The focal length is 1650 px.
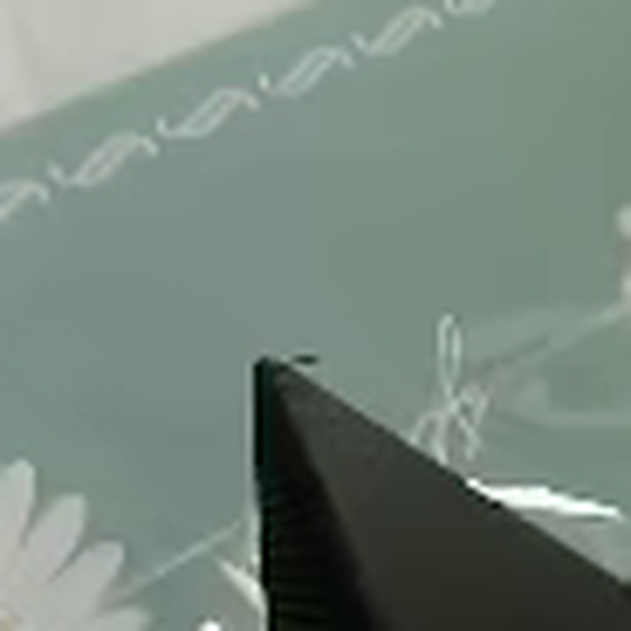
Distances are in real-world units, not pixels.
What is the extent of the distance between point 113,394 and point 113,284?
3.1cm

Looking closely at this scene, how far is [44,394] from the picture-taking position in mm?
442

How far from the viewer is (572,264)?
1.783ft

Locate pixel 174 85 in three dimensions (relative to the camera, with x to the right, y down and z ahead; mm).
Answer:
(-38, -63, 451)

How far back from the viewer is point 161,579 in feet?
1.547

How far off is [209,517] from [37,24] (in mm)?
150

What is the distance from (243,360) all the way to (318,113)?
75 mm

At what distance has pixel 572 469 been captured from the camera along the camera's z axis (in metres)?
0.555

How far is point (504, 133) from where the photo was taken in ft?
1.706

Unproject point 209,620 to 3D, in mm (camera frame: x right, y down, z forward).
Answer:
(-31, 88, 483)

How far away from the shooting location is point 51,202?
435mm

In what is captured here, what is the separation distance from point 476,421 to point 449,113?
0.098 m

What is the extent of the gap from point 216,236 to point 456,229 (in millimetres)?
86

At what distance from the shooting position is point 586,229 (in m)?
0.545

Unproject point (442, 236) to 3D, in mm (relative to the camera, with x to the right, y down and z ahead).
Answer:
(38, -24, 512)

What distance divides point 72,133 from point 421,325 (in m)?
0.134

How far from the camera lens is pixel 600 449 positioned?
0.561m

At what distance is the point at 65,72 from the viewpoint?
43.2 centimetres
